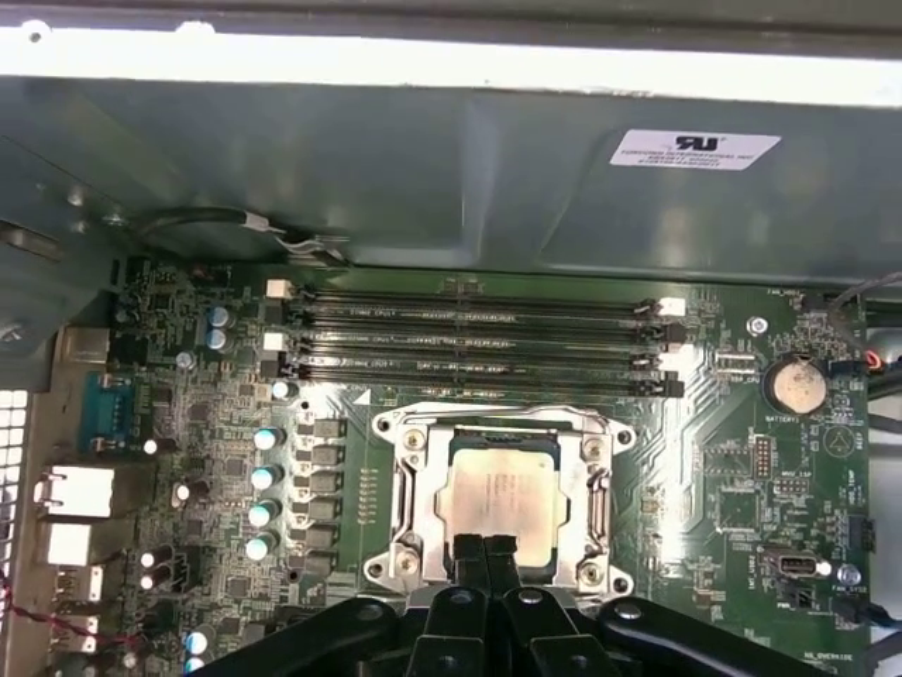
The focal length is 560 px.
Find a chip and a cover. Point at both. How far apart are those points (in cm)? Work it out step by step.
Chip: at (496, 494), depth ≈ 21.0 cm
Cover: at (496, 425), depth ≈ 21.7 cm
Offset across the image ≈ 2.5 cm
Depth offset = 21.7 − 21.0 = 0.7 cm
Straight-line distance = √(offset across the image² + depth offset²) = √(2.5² + 0.7²) = 2.6 cm
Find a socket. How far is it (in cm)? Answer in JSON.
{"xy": [599, 499], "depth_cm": 21.1}
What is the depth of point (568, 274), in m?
0.223
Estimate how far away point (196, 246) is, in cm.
20.6
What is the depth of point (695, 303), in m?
0.224
